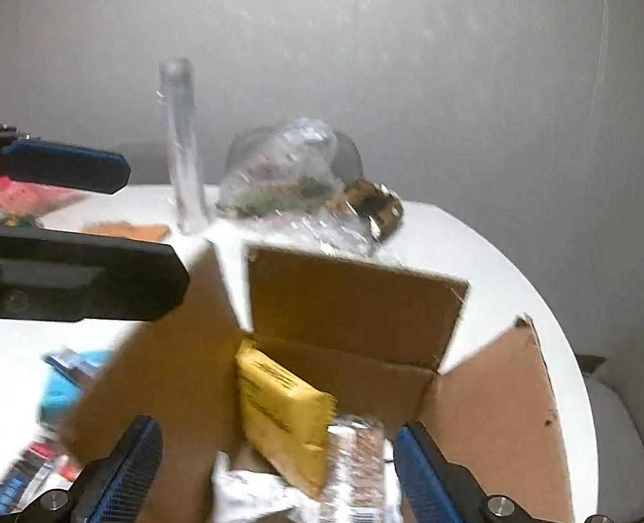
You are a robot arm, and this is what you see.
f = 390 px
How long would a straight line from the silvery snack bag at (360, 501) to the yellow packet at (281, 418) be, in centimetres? Around 7.3 centimetres, point to point.
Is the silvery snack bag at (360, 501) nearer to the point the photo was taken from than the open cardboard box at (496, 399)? no
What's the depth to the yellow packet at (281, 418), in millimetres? Around 213 millimetres.
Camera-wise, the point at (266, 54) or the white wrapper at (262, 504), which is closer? the white wrapper at (262, 504)
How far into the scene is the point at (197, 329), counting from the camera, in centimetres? It's roughly 20.2 centimetres from the lens.
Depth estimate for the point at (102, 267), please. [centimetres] It's 7.7 centimetres away.
